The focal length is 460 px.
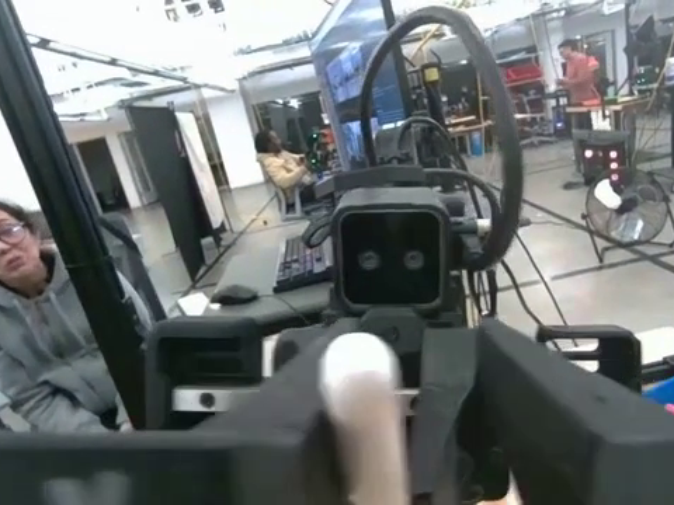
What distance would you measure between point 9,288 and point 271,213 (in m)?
3.586

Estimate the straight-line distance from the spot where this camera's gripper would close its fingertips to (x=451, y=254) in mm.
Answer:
86

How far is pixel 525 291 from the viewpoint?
281.7 cm

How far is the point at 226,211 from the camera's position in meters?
4.776

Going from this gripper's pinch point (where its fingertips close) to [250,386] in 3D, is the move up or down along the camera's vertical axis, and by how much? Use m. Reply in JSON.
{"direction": "down", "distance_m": 0.034}

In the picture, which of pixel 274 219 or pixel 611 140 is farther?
pixel 274 219

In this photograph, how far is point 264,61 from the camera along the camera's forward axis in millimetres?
4682

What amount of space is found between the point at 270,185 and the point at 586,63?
342.1 centimetres

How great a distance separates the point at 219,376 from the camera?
18.9cm

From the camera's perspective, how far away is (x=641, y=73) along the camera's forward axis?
4.017m

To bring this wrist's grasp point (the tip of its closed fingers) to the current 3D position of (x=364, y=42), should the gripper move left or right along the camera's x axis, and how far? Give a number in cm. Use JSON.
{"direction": "right", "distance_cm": 3.4}

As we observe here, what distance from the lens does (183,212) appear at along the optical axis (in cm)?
383.3

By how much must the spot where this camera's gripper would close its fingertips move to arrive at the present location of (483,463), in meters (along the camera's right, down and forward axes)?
(0.031, 0.053, 0.043)

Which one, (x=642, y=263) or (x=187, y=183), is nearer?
(x=642, y=263)

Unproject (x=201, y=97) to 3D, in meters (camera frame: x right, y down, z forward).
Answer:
(-1.358, -1.566, 4.711)

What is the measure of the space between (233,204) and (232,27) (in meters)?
1.745

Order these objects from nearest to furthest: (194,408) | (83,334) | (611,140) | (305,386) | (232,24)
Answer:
1. (305,386)
2. (194,408)
3. (83,334)
4. (611,140)
5. (232,24)

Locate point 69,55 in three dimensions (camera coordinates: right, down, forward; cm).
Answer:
(-252.4, -186.9, 450.0)

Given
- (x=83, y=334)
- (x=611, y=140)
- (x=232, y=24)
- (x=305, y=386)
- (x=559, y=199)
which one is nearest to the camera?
(x=305, y=386)

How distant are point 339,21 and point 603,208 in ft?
9.089

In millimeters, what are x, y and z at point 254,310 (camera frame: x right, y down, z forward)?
(-181, 130, 1037)

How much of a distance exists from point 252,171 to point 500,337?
501.5 centimetres

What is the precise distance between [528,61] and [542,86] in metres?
0.286

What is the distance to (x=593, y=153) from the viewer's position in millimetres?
3773

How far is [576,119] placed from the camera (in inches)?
173.22

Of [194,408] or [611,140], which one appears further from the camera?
[611,140]

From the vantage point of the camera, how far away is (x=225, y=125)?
480.7 cm
